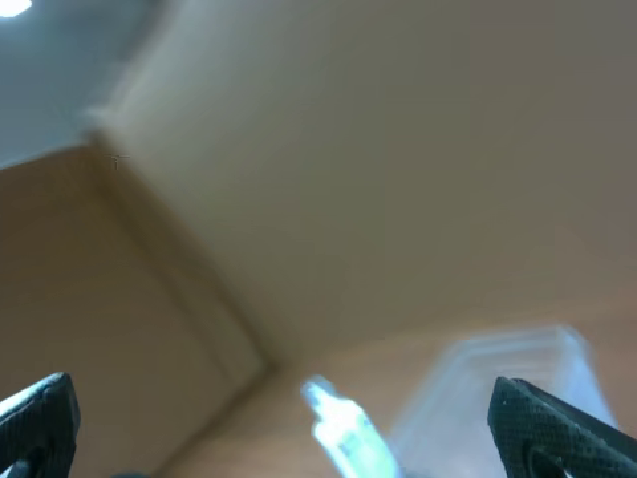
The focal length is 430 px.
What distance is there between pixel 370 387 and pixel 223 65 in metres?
0.61

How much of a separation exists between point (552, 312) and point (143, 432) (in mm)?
769

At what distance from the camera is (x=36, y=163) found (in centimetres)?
88.7

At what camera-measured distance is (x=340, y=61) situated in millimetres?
634

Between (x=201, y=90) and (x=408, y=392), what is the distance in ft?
2.11

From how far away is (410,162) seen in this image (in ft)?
2.14

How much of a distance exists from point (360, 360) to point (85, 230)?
25.26 inches

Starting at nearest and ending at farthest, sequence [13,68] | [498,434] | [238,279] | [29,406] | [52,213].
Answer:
1. [29,406]
2. [498,434]
3. [52,213]
4. [238,279]
5. [13,68]

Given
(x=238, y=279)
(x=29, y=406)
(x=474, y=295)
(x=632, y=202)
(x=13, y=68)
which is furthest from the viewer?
(x=13, y=68)

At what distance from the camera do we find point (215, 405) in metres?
0.95

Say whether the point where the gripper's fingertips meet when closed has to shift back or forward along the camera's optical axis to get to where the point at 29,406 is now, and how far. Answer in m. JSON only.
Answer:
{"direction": "back", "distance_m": 0.021}

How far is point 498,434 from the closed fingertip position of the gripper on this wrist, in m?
0.04

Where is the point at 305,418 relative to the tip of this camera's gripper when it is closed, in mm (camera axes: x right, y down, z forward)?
(-17, 274, 644)

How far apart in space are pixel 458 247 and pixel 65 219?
78.4 cm

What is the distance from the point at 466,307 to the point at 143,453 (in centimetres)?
67.2

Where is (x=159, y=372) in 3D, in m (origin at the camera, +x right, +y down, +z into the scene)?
(-0.340, 0.285, 0.904)

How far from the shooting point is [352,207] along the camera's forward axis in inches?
29.51

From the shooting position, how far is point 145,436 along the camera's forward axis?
2.764ft

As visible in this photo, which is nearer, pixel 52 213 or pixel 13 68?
pixel 52 213

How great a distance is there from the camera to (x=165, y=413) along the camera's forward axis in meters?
0.88

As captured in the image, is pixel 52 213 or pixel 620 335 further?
pixel 52 213

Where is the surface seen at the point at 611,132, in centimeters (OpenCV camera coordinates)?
(32.6, -11.9, 49.3)

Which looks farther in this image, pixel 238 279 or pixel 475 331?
pixel 238 279

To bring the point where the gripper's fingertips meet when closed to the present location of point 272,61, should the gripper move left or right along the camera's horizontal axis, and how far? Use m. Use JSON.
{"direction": "left", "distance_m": 0.070}

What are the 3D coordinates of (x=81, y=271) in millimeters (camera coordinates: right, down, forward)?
(-495, 68, 872)

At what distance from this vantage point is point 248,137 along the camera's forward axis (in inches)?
31.87

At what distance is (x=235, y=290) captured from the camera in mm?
1063
